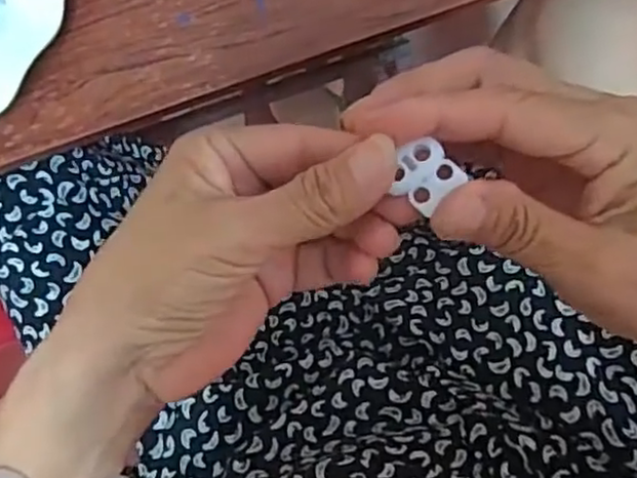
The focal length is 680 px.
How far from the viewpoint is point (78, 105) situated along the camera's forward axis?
329mm

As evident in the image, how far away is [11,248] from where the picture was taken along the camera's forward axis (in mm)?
420

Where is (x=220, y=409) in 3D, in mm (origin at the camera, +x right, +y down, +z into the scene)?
(-62, 105, 428)

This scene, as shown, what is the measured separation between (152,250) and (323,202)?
55 millimetres

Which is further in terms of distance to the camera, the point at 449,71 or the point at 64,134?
the point at 64,134

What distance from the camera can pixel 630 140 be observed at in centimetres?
21.6

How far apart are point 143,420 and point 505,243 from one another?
0.443ft

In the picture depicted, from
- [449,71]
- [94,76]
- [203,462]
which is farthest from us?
[203,462]

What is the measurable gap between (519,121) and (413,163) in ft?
0.114

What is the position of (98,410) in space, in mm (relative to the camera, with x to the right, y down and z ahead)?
(-72, 55, 221)

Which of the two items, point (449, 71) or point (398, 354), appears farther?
point (398, 354)

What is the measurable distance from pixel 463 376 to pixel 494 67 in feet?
0.849

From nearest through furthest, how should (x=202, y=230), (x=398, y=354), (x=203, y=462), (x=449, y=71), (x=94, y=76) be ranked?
(x=202, y=230) → (x=449, y=71) → (x=94, y=76) → (x=203, y=462) → (x=398, y=354)

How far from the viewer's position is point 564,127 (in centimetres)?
21.7

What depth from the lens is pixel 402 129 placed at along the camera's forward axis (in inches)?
8.61

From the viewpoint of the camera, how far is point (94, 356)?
0.705ft

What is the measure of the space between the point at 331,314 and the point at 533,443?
0.176 m

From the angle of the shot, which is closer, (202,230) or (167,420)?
(202,230)

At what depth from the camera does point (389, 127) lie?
218mm

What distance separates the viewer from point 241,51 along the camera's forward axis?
0.342 meters

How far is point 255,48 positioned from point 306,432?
22.9cm

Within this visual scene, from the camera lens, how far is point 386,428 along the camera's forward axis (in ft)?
1.409

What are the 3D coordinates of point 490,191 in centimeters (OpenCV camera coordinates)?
(5.3, -1.6, 22.0)
